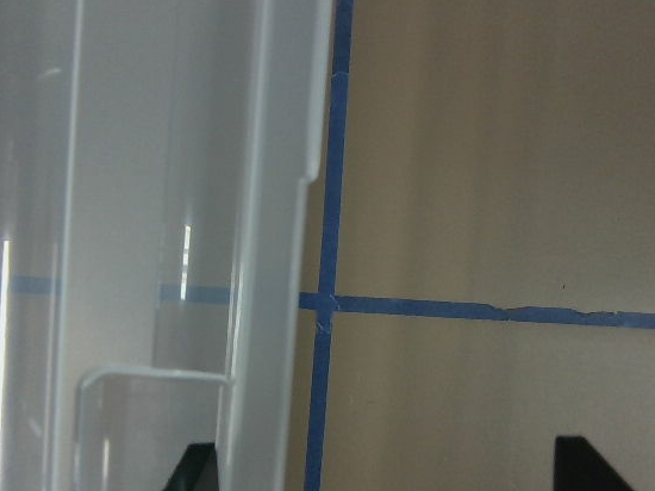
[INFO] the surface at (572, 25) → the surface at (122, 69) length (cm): 26.7
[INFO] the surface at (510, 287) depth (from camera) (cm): 34.2
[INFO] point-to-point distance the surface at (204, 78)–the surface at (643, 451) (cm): 36.3
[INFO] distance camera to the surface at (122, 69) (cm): 31.9
